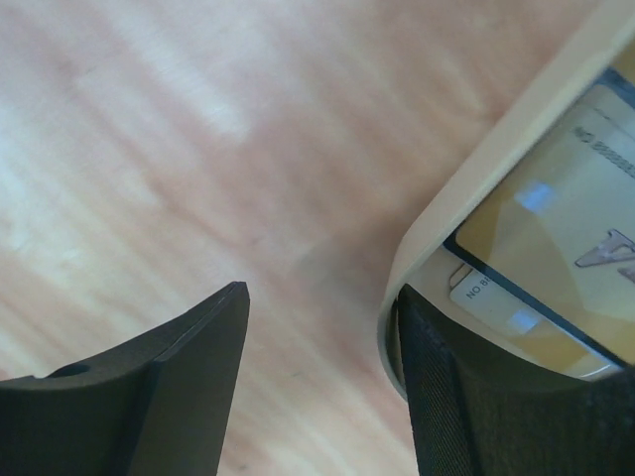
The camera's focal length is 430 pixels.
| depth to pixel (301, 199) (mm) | 164 |
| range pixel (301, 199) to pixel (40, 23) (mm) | 117 |
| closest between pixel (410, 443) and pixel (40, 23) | pixel (40, 23) |
